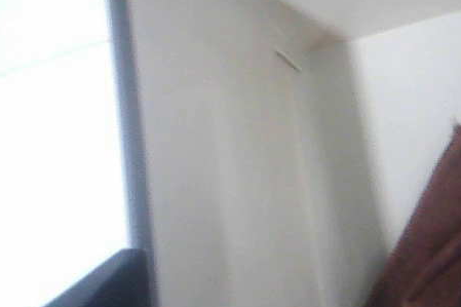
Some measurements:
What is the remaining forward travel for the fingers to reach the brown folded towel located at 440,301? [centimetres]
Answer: 19 centimetres from the fingertips.
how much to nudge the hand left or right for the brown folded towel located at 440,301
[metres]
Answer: Maybe 0.10 metres right.
